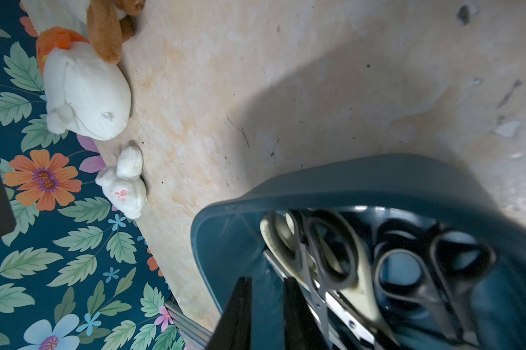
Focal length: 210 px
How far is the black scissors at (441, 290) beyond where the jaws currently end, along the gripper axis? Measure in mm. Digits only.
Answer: 6
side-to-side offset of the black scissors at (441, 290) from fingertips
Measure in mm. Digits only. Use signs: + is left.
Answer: -90
